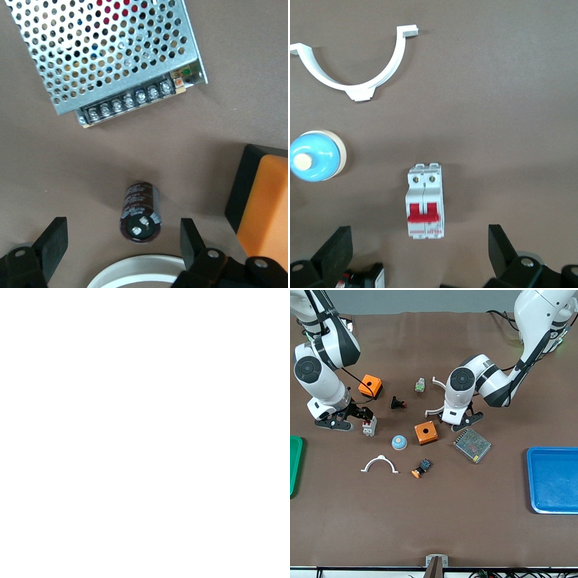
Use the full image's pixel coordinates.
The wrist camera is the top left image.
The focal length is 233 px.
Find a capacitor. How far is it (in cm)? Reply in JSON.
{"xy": [140, 214], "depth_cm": 16.0}
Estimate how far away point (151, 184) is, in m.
0.203
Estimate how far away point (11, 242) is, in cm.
22.7
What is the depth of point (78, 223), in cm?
21.7
